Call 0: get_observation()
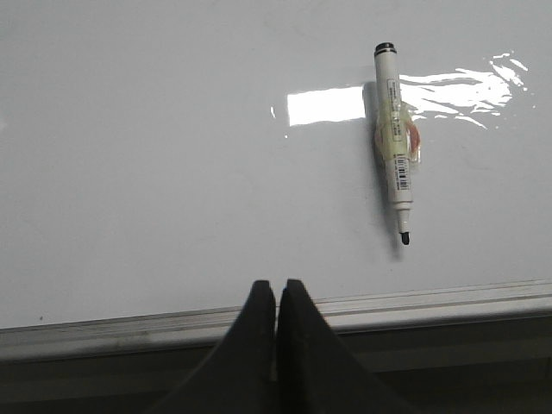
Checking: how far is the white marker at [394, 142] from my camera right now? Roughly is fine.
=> 28 cm.
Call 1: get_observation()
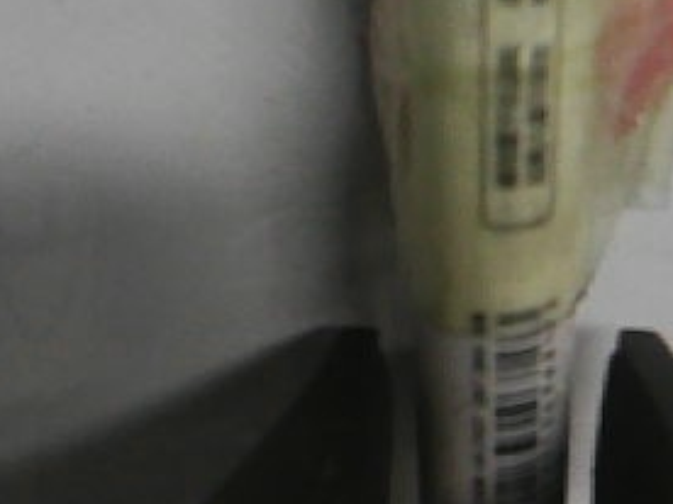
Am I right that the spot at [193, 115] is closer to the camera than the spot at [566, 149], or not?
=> Nope.
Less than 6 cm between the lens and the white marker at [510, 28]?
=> Nope.
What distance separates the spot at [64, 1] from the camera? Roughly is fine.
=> 11 cm.
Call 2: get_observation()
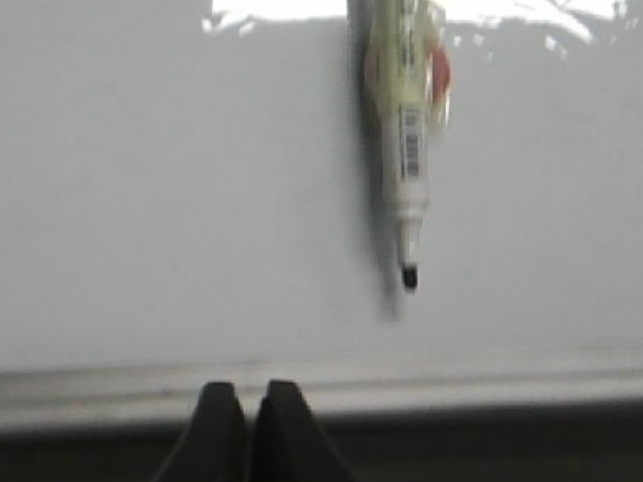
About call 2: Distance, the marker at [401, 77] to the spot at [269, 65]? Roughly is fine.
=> 5 cm.
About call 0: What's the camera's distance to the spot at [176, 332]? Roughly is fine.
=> 27 cm.
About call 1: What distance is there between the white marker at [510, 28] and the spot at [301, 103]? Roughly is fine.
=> 4 cm.
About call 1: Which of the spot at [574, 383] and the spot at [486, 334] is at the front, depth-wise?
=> The spot at [486, 334].
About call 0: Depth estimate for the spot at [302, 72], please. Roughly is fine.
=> 32 cm.
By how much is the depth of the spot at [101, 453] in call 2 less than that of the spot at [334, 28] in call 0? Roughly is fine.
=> 7 cm.
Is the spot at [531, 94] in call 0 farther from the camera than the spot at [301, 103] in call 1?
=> Yep.
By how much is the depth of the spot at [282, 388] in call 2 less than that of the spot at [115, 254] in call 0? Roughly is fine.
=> 18 cm.
